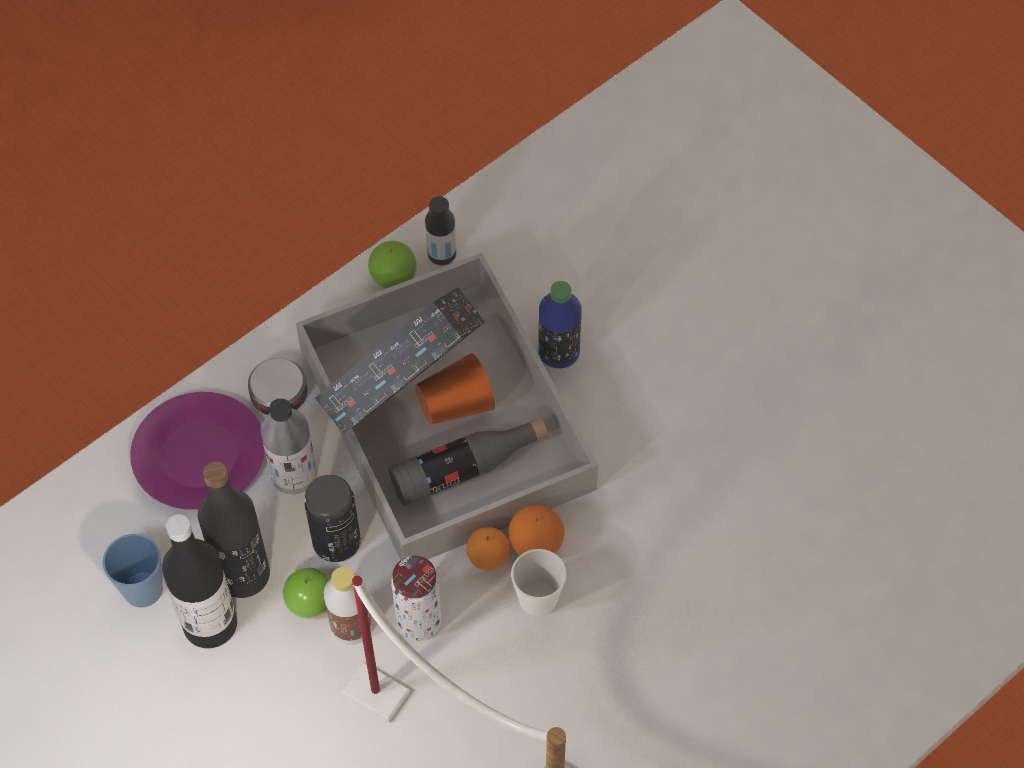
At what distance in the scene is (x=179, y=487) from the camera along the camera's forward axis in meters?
2.91

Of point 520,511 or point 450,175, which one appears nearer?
point 520,511

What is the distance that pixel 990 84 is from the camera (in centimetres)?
445.5

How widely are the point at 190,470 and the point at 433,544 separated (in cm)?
38.3

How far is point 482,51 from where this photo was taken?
177.62 inches

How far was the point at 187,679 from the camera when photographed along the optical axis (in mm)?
2765

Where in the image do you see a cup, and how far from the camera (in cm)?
[456,391], 290.3 cm

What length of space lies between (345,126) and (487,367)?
1526mm

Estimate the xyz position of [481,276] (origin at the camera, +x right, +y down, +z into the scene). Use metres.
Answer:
(-0.046, -0.163, 3.061)

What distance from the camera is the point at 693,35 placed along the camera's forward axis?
3.35 metres

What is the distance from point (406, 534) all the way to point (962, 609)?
2.576 feet

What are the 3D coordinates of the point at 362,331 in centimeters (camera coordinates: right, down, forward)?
(-22.5, -7.9, 304.9)

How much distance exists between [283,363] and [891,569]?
3.047 ft

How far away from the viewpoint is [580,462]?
2907 mm

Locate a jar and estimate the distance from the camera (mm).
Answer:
(332,518), 2740 mm

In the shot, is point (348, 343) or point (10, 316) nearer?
point (348, 343)

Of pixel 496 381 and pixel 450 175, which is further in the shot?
pixel 450 175

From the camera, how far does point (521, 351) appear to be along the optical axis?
2997 millimetres

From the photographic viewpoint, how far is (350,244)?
4.25 metres
